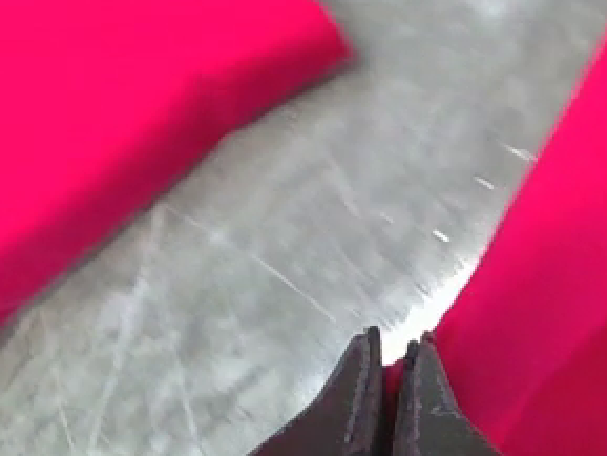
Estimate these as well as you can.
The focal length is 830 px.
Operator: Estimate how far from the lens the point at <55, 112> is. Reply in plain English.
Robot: Roughly 25.7 centimetres.
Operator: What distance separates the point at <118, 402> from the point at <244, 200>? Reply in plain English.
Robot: ~7.6 centimetres
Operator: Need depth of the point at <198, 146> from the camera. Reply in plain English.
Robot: I'd say 26.3 centimetres.
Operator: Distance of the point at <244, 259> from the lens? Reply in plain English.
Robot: It's 26.6 centimetres away.
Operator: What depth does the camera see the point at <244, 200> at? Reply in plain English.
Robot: Maybe 26.8 centimetres.
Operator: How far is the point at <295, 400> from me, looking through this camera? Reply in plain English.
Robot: About 25.7 centimetres from the camera.
